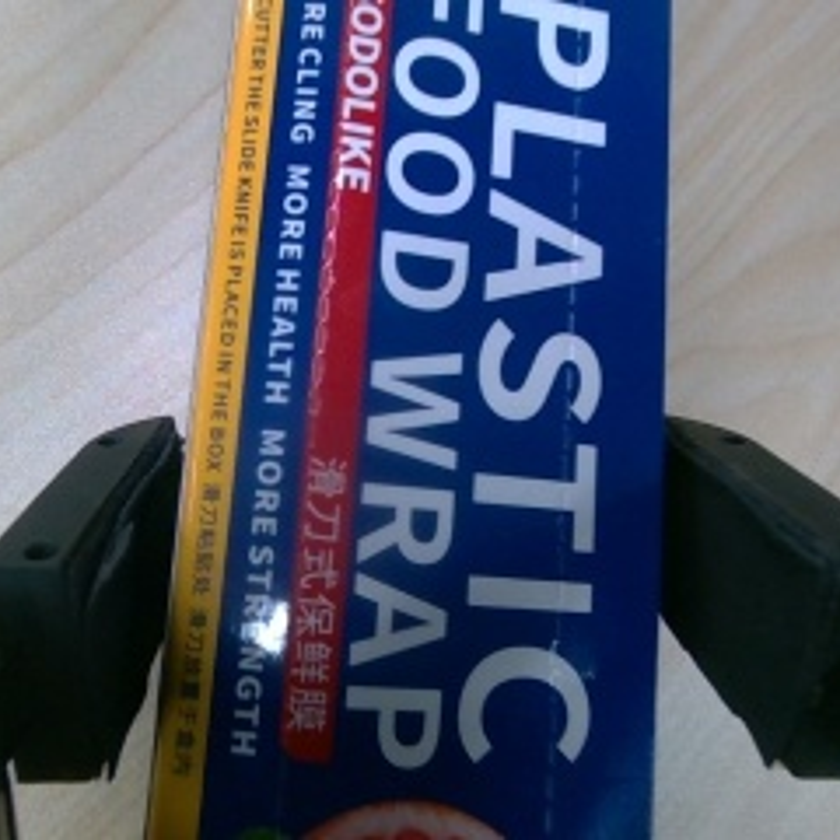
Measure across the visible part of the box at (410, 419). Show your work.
Physical size ~ 4.4 cm
Endpoints: (194, 412), (660, 428)
Size in pixels = sqrt((660 - 194)**2 + (428 - 412)**2) = 466 px
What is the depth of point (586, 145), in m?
0.077
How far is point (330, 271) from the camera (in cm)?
7.2
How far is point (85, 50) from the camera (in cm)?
13.3
